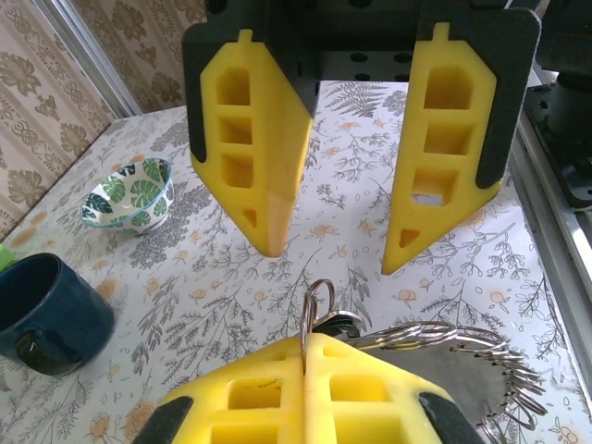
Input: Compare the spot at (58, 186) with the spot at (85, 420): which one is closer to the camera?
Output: the spot at (85, 420)
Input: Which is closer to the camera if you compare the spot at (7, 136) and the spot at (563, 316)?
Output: the spot at (563, 316)
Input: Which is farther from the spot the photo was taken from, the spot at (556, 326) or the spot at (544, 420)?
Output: the spot at (556, 326)
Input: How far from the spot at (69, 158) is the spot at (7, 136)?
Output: 0.110 m
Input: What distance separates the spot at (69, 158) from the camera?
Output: 0.687 m
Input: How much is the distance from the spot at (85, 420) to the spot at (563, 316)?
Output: 0.387 m
